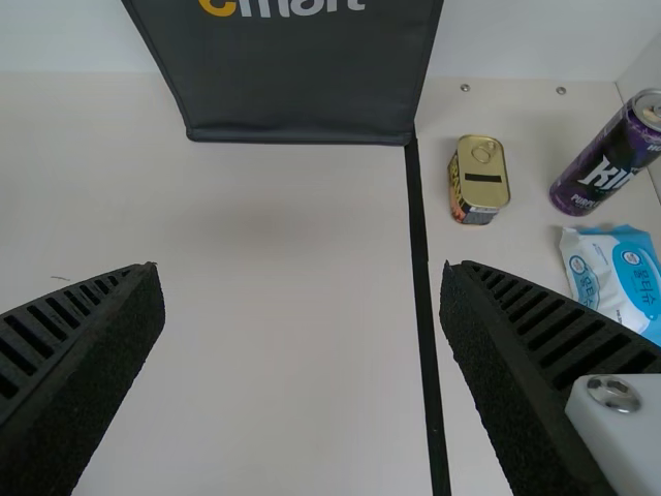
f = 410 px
Now find how far the wipes pack @ column 611, row 266 is from the purple can @ column 627, row 145. Answer in m. 0.12m
Set the gripper width for the SPAM can @ column 476, row 169: how wide is it, in m? 0.06m
What distance is the SPAM can @ column 476, row 169 from the camera at, in m? 0.47m
